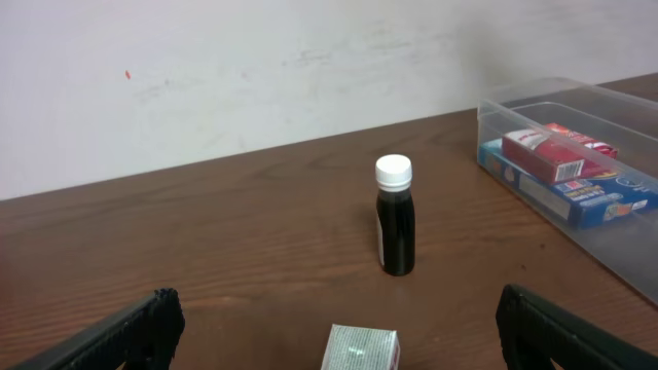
Do you think the surface at (125,272) or the surface at (88,352) is closer to the camera?
Answer: Comparing the surface at (125,272) and the surface at (88,352), the smaller distance from the camera belongs to the surface at (88,352).
The surface at (193,316) and the surface at (450,325): distance? Report lengths in cm.
Answer: Taking depth into account, the surface at (193,316) and the surface at (450,325) are 23.1 centimeters apart.
how far apart the surface at (88,352) and the surface at (125,272)
Report lengths in cm.
Answer: Taking depth into account, the surface at (88,352) and the surface at (125,272) are 37.0 centimeters apart.
